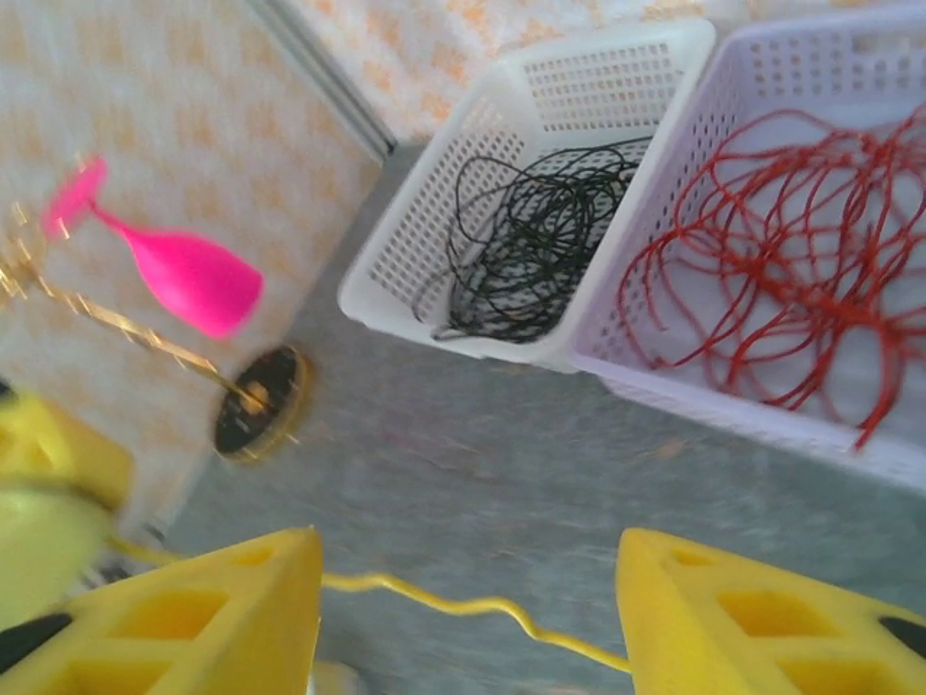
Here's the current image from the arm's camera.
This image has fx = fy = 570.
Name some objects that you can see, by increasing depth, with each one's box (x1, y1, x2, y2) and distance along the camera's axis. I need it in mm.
- red cord: [616, 104, 926, 447], 430 mm
- white plastic basket: [570, 3, 926, 491], 448 mm
- pink wine glass: [42, 158, 263, 339], 507 mm
- white plastic basket: [339, 19, 715, 371], 555 mm
- black cord: [412, 138, 648, 343], 582 mm
- gold cup rack: [0, 204, 313, 462], 670 mm

